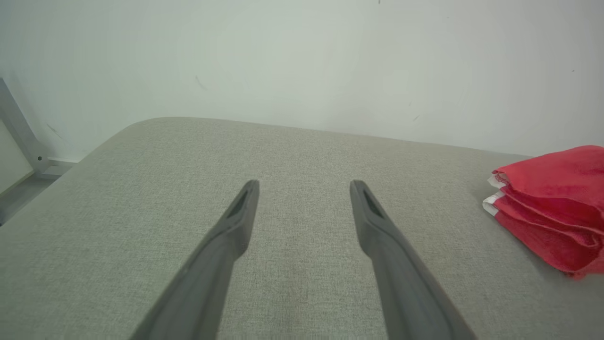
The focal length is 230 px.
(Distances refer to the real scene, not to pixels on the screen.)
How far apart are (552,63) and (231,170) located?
79.7 centimetres

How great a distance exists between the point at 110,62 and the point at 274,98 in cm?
40.2

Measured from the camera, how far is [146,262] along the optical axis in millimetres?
201

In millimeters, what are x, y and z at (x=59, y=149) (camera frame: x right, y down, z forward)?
(-732, -39, 666)

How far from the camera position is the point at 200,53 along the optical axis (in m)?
0.529

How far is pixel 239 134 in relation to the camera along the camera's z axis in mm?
404

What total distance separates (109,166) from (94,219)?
4.10 inches

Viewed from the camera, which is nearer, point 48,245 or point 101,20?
point 48,245

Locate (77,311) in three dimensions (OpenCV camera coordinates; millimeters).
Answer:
(-171, 114, 164)

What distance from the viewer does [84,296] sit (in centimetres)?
17.3

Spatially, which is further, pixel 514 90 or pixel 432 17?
pixel 514 90

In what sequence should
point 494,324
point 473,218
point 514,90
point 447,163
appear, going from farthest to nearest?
point 514,90, point 447,163, point 473,218, point 494,324

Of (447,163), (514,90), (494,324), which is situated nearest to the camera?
(494,324)

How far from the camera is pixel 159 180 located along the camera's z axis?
0.933ft

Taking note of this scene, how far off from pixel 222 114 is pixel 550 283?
659mm

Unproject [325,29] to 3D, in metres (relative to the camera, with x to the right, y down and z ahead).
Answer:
(0.052, -0.293, 0.505)

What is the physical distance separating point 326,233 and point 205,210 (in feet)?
0.436

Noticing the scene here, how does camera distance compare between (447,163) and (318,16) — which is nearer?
(447,163)

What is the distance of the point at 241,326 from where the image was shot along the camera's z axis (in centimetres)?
17.3

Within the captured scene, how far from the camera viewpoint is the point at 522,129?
63.9cm

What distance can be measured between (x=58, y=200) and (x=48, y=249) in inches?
3.14

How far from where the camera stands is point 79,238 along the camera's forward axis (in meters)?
0.214

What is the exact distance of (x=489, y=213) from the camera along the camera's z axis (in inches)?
11.68
